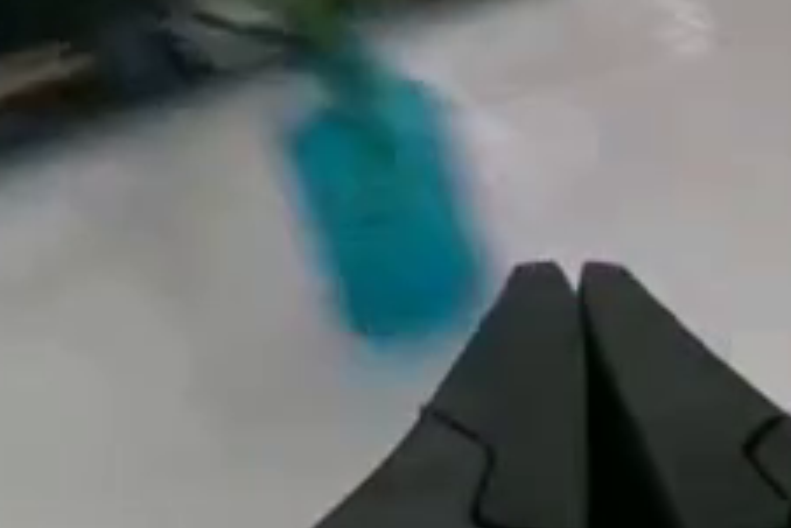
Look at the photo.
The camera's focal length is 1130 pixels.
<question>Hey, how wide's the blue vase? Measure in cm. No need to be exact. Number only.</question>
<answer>6</answer>
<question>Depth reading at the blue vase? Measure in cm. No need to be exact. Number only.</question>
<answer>41</answer>
